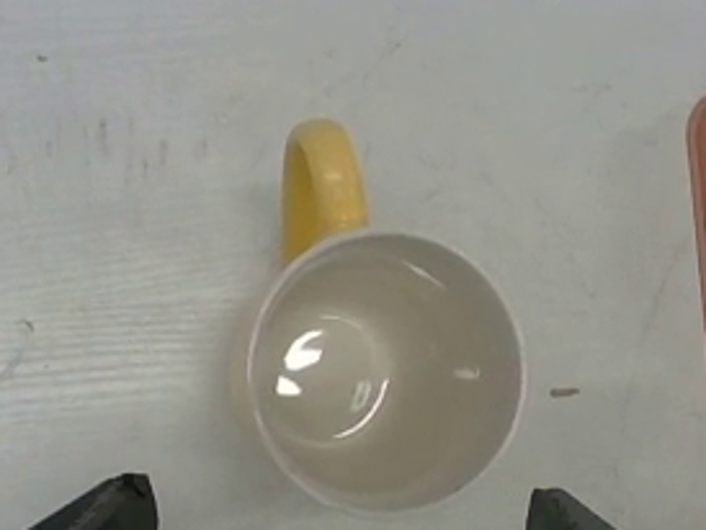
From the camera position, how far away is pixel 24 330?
35.3cm

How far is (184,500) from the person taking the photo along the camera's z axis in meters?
0.356

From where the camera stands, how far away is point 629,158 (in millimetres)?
414

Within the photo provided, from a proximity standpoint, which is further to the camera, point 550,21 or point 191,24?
point 550,21

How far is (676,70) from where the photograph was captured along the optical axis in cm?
42.5

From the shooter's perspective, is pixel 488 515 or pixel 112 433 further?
pixel 488 515

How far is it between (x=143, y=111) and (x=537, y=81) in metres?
0.153

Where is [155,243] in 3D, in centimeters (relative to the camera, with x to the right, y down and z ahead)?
(-7.1, -0.7, 36.8)

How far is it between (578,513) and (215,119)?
28.1cm

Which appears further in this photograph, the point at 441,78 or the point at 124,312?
the point at 441,78

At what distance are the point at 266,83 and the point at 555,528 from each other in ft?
0.939

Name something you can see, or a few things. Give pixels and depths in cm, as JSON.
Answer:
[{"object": "upright yellow mug", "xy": [380, 371], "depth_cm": 37.9}]

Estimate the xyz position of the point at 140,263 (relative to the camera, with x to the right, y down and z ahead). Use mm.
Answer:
(-76, 0, 366)

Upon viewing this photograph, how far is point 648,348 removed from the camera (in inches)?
15.91

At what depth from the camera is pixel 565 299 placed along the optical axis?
399mm

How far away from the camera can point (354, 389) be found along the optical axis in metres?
0.376

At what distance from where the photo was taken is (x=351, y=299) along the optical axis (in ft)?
1.180

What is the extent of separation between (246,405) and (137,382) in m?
0.098
